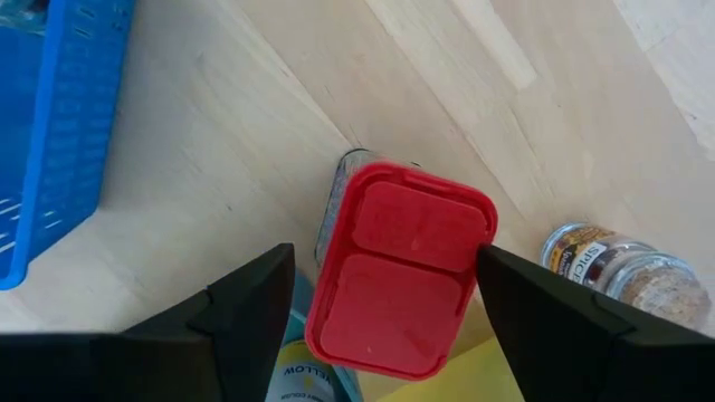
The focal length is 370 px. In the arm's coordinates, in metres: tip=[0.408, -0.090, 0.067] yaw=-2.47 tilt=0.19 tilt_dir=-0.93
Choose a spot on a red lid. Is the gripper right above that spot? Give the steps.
Red lid: pixel (416, 223)
Going straight down, the gripper lands at: (391, 262)
Offset right in the picture ≈ 0.007 m
Offset up in the picture ≈ 0.012 m
Picture right, in the arm's axes = (cos(yaw), sin(yaw)) = (cos(-2.47), sin(-2.47)) = (-0.783, -0.622)
Picture up, in the arm's axes = (-sin(yaw), cos(yaw)) = (0.622, -0.783)
Move = offset right · picture right + offset up · picture up = 0.007 · (-0.783, -0.622) + 0.012 · (0.622, -0.783) = (0.002, -0.014) m
Goal = tip + move = (0.408, -0.090) + (0.002, -0.014) = (0.410, -0.104) m
Distance to move = √(0.002² + (-0.014)²) = 0.014 m
Lined up (within 0.02 m)? 0.014 < 0.02, so yes
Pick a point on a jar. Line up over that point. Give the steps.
Jar: pixel (594, 256)
Going straight down, the gripper lands at: (391, 262)
Offset right in the picture ≈ 0.096 m
Offset up in the picture ≈ -0.015 m
Picture right, in the arm's axes = (cos(yaw), sin(yaw)) = (cos(-2.47), sin(-2.47)) = (-0.783, -0.622)
Picture up, in the arm's axes = (-sin(yaw), cos(yaw)) = (0.622, -0.783)
Move = offset right · picture right + offset up · picture up = 0.096 · (-0.783, -0.622) + (-0.015) · (0.622, -0.783) = (-0.084, -0.048) m
Goal = tip + move = (0.408, -0.090) + (-0.084, -0.048) = (0.324, -0.138) m
Distance to move = √((-0.084)² + (-0.048)²) = 0.097 m
Lined up already (within 0.02 m)? 0.097 ≥ 0.02, so no
